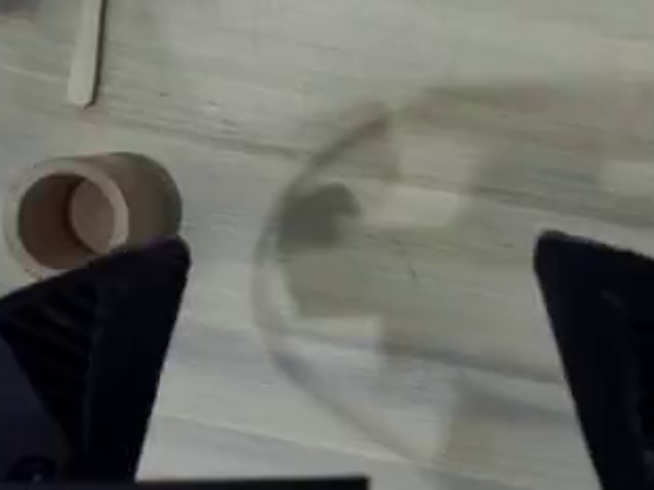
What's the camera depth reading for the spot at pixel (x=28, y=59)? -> ~39.5 centimetres
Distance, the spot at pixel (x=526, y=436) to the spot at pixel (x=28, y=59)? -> ~32.2 centimetres
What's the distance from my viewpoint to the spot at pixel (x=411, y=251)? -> ~39.4 centimetres
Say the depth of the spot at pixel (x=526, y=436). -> ~40.3 centimetres
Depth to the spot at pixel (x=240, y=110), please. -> ~39.0 centimetres
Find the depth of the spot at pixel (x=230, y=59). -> ~38.7 centimetres
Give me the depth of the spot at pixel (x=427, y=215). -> ~39.1 centimetres
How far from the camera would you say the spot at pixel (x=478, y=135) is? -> ~38.3 centimetres
